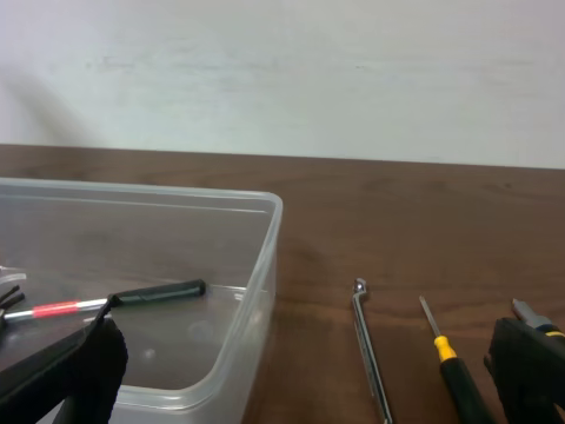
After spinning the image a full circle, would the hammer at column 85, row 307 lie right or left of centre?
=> left
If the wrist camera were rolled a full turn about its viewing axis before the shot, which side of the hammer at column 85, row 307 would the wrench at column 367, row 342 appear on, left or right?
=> right
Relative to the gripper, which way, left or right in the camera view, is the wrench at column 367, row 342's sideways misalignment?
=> right
